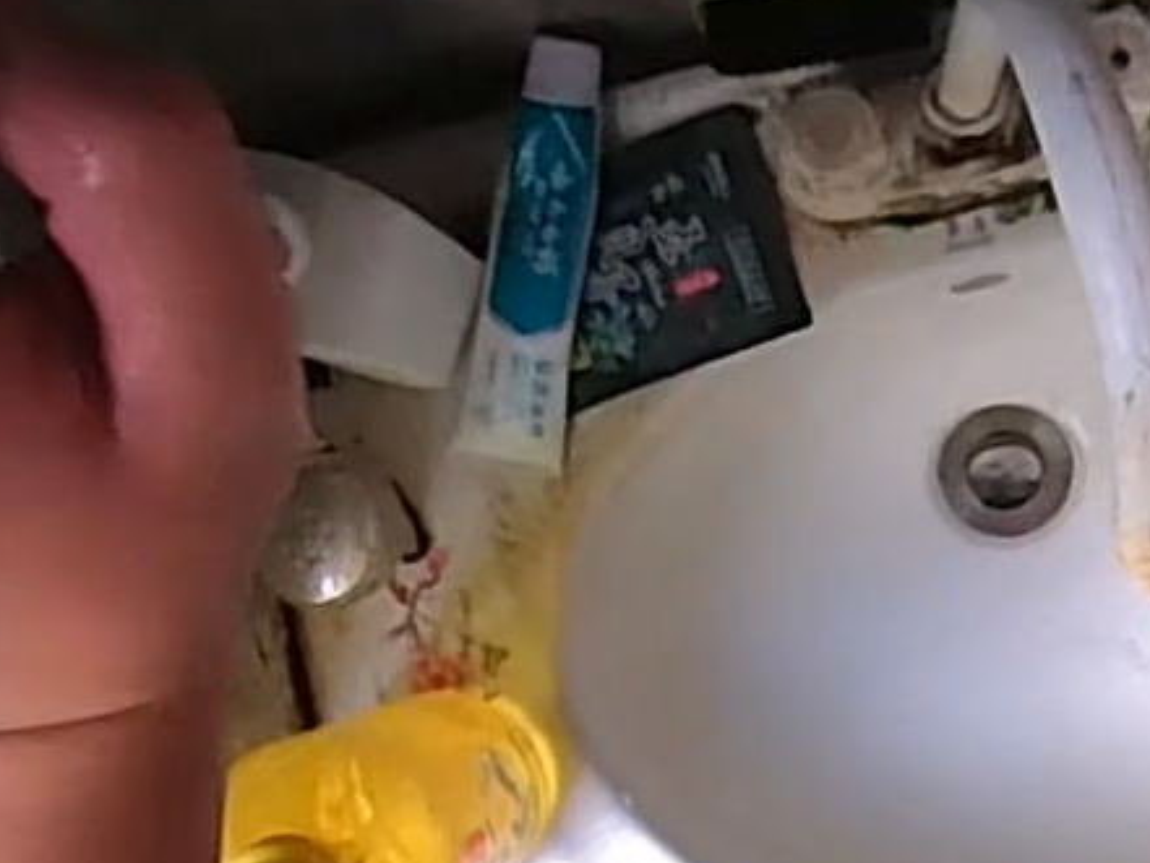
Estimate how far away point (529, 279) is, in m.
0.66
